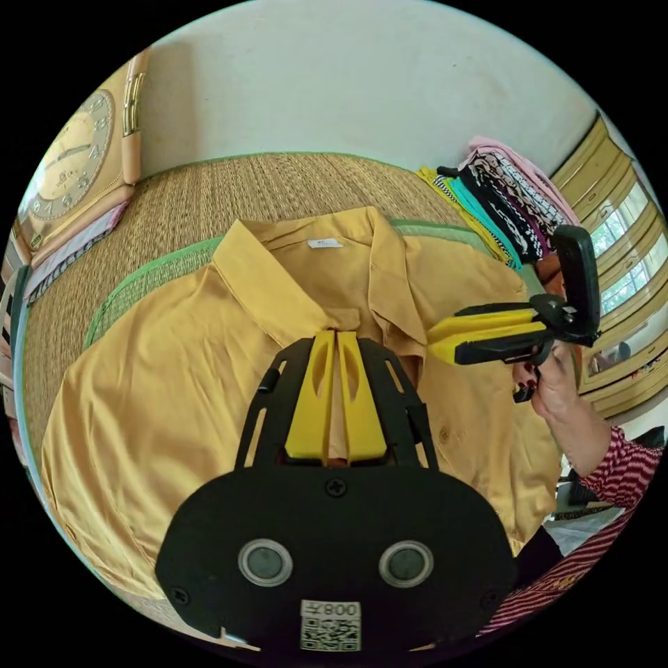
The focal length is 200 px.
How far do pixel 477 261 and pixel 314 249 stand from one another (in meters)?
0.408

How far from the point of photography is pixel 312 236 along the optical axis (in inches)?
9.84

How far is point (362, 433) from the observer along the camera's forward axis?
0.068m

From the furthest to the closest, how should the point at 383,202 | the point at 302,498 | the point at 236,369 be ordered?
1. the point at 383,202
2. the point at 236,369
3. the point at 302,498

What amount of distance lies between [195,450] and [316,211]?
363mm

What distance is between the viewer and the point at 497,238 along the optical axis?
449 millimetres

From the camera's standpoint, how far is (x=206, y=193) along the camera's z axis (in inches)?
9.41

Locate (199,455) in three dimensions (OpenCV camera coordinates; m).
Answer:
(-0.131, 0.109, 0.138)

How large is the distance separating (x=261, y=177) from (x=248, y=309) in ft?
1.007

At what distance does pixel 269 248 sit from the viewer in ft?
0.749

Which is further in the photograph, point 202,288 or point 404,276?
point 404,276

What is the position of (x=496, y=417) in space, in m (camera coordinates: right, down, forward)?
(0.270, 0.131, 0.252)

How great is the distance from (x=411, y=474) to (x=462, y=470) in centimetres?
26.5

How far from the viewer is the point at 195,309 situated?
17.6 cm

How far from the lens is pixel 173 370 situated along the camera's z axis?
0.502 ft

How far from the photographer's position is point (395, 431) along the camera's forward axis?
0.220 ft

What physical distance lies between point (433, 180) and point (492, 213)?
23.2 centimetres

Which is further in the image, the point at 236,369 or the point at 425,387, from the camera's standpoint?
the point at 425,387

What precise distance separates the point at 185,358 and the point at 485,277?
22.84 inches

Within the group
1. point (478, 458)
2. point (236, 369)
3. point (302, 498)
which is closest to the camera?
point (302, 498)

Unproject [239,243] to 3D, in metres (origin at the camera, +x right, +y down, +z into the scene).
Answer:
(-0.110, -0.107, 0.186)

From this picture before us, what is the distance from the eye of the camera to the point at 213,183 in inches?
9.85

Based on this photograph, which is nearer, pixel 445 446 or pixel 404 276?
pixel 445 446
